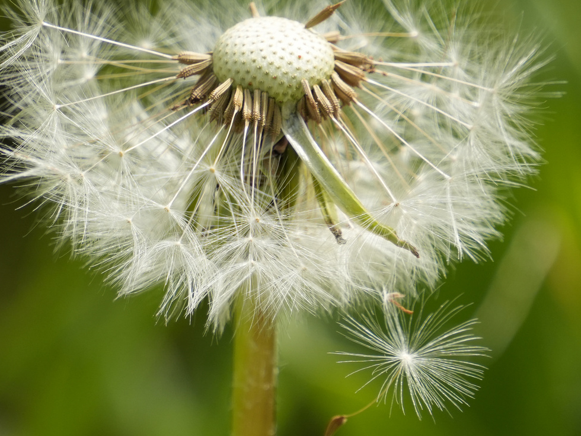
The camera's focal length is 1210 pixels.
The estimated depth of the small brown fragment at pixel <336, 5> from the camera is 101 mm.
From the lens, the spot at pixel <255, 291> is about 92 mm away.
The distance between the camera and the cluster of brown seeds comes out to 91 mm.
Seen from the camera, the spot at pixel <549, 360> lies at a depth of 122 mm.
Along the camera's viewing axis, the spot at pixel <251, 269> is 92 mm out.
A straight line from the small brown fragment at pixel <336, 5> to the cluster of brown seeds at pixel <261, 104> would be 15 mm long.
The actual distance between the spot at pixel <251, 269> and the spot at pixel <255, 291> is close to 2 mm.
